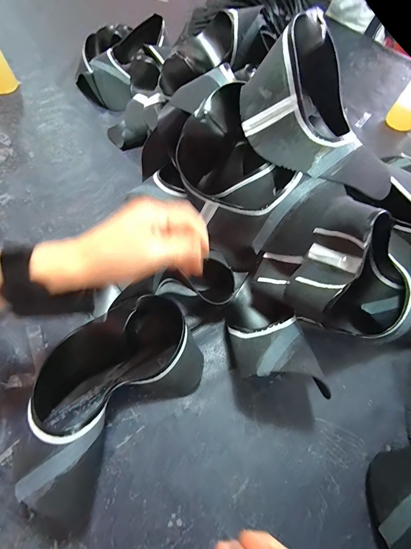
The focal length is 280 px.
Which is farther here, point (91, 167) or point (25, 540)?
point (91, 167)

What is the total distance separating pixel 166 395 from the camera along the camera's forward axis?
33.1 centimetres

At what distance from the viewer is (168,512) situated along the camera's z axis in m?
0.280

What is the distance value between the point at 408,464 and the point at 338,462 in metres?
0.064

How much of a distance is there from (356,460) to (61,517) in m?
0.309

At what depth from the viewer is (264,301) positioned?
386 mm

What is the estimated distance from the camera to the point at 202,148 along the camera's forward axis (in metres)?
0.353

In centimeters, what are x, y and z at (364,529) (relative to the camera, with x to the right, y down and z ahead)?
(15.8, 25.2, 27.9)

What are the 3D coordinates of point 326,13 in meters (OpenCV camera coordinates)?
(0.380, -0.818, 0.878)

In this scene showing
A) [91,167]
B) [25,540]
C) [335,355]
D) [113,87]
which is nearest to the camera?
[25,540]

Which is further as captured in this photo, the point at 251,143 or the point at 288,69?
the point at 251,143

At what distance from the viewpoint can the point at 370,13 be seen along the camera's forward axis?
849mm

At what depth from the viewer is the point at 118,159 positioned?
54.5cm

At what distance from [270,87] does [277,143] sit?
0.191ft

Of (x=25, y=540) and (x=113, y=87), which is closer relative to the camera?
(x=25, y=540)

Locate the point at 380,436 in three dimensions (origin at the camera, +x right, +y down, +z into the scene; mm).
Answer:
(201, 186, 323)

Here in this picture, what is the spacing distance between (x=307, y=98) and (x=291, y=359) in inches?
15.71

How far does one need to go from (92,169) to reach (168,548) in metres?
0.556

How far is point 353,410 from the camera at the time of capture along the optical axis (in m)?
0.337

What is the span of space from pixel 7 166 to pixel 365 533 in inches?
28.98

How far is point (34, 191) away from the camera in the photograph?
1.584 ft

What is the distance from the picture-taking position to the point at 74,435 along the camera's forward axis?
249 millimetres

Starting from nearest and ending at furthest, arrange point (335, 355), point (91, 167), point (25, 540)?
1. point (25, 540)
2. point (335, 355)
3. point (91, 167)
